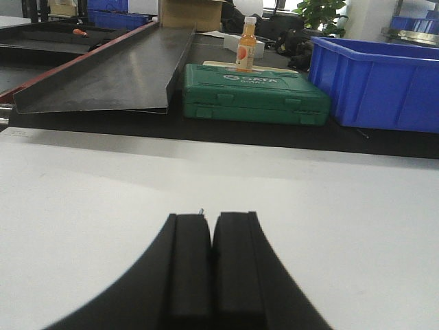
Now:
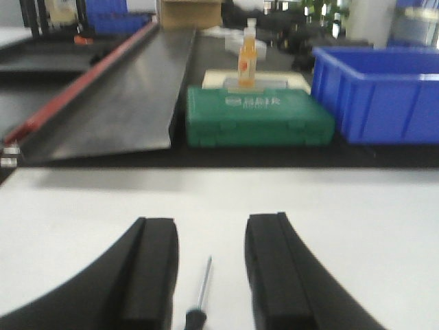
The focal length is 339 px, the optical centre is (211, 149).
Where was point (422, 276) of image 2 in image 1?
[413, 237]
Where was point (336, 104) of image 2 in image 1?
[332, 88]
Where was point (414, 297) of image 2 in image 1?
[405, 253]
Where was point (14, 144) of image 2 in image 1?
[8, 104]
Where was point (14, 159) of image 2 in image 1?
[6, 117]
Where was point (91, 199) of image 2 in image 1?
[83, 155]
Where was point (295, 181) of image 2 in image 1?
[289, 154]
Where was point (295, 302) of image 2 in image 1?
on the gripper
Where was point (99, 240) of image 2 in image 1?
[90, 188]
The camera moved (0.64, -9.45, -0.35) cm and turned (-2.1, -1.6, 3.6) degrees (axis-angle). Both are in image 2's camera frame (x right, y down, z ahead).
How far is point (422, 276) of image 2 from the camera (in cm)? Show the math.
Match in image 1: (413, 237)
Lens distortion: small
With the camera's turn undone = (413, 237) rotated by (2.1, 1.6, -3.6) degrees = (429, 212)
Shift in y = 212 − 276 = -64 px
Pixels from centre = 212 − 149 = 63 px
Depth = (focal length × move down − pixels from centre × move ahead) / shift = (339 × (-9.45) − 63 × (-0.35)) / (-64) = (-3203.55 − (-22.05)) / (-64) = -3181.5 / (-64) = 49.7 cm
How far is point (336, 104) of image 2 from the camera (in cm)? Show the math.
Match in image 1: (332, 88)
Lens distortion: small
With the camera's turn undone = (332, 88) rotated by (2.1, 1.6, -3.6) degrees = (339, 66)
Shift in y = 66 − 104 = -38 px
Pixels from centre = 66 − 149 = -83 px
Depth = (focal length × move down − pixels from centre × move ahead) / shift = (339 × (-9.45) − (-83) × (-0.35)) / (-38) = (-3203.55 − 29.05) / (-38) = -3232.6 / (-38) = 85.1 cm
